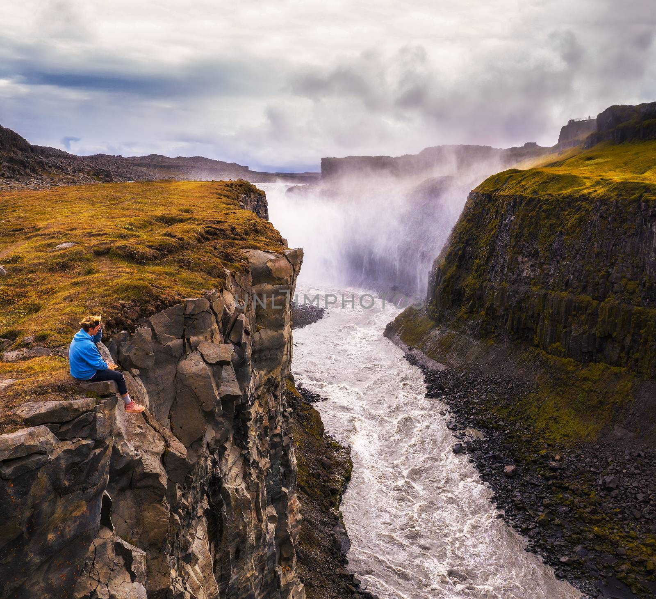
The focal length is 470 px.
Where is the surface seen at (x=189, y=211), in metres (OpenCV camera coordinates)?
(-10.10, -6.43, 34.41)

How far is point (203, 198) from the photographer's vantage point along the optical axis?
138ft

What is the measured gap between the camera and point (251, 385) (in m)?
21.6

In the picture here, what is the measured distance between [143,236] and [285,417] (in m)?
14.2

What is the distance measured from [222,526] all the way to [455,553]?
26411 millimetres

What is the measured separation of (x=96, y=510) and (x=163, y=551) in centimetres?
355

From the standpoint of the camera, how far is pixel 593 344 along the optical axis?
56.6 m

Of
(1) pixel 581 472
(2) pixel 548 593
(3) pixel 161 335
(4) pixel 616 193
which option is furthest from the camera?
(4) pixel 616 193

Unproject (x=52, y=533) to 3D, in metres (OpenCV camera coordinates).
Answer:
(-5.98, 5.08, 10.23)

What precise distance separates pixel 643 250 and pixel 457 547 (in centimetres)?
3929

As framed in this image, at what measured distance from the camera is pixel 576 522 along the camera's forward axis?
40.2m

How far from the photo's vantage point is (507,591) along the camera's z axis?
3475 cm

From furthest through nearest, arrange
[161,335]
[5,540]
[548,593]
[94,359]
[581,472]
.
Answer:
1. [581,472]
2. [548,593]
3. [161,335]
4. [94,359]
5. [5,540]

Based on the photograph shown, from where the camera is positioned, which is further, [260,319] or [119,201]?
[119,201]

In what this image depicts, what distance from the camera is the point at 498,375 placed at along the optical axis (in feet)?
212

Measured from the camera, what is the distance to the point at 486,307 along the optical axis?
73.4 m

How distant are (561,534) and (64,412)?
41.9m

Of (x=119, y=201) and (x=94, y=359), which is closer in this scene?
(x=94, y=359)

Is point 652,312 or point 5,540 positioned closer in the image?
point 5,540

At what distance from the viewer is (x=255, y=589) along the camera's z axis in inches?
883

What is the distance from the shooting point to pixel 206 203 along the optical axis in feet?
127

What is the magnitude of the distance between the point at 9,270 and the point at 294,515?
66.5ft

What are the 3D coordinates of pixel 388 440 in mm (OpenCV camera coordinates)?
(6961, 16186, 54250)
